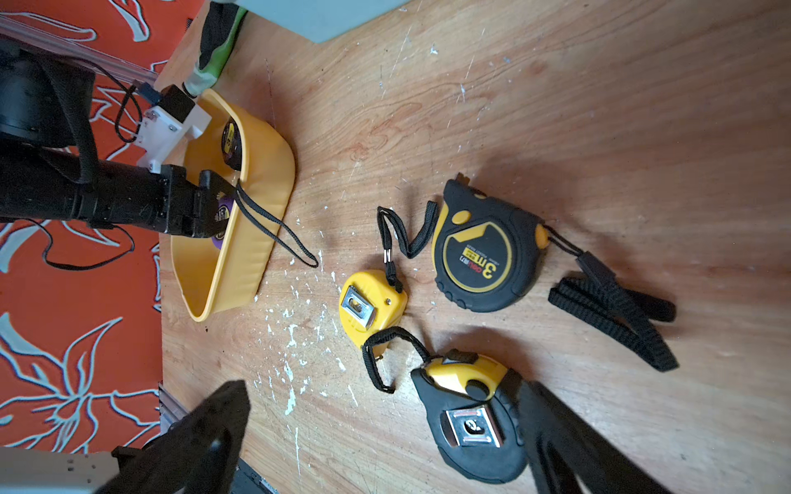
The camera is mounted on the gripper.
Am I closer to the large black tape measure at pixel (490,244) or to the strap at pixel (410,248)?
large black tape measure

